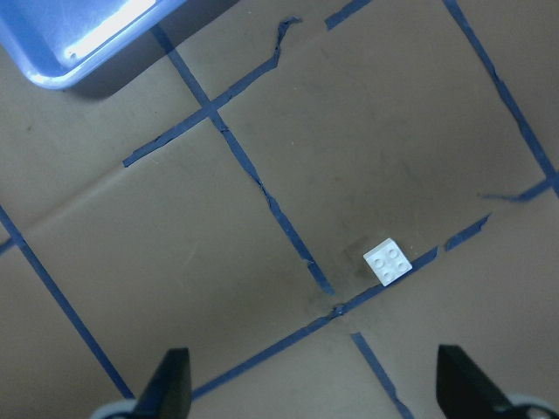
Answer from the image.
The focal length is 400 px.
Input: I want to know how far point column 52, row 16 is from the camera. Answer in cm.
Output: 38.5 cm
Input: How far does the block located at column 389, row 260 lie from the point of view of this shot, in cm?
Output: 37.8 cm
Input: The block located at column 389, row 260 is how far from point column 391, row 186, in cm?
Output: 7.1 cm
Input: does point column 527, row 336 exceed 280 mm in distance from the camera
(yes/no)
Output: yes
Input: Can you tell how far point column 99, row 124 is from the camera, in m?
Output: 0.394 m
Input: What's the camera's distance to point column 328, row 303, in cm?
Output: 40.4 cm
